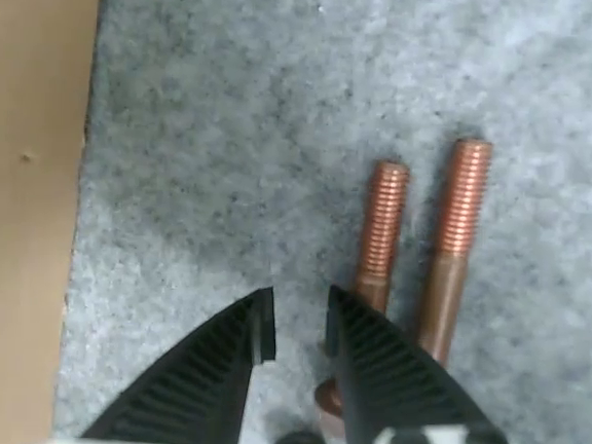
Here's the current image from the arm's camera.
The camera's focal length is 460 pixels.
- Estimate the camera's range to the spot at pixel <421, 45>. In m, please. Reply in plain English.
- The camera is separated from the spot at pixel <421, 45> by 0.109 meters.
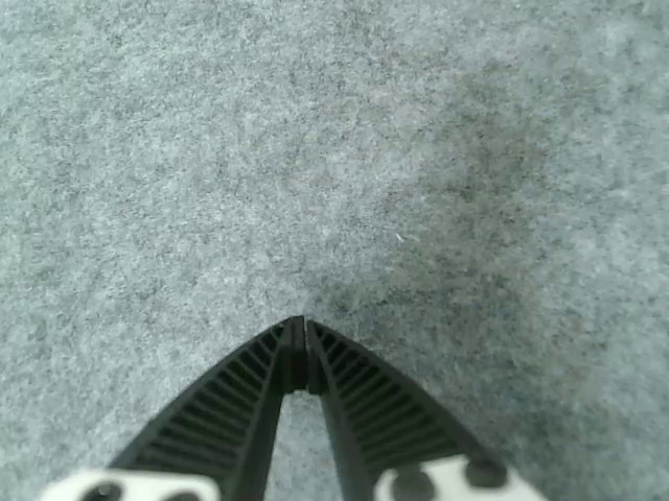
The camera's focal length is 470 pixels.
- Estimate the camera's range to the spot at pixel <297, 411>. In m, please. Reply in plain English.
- The camera is separated from the spot at pixel <297, 411> by 0.152 meters.
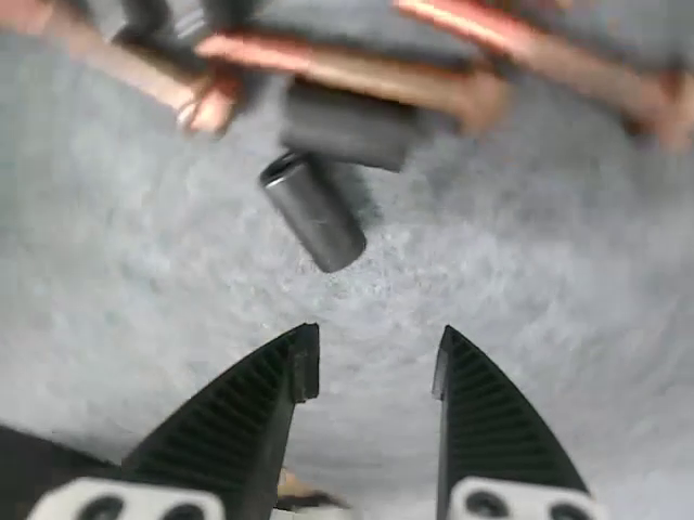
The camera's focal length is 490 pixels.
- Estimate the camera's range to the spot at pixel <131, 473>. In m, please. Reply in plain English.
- The camera is separated from the spot at pixel <131, 473> by 0.079 meters.
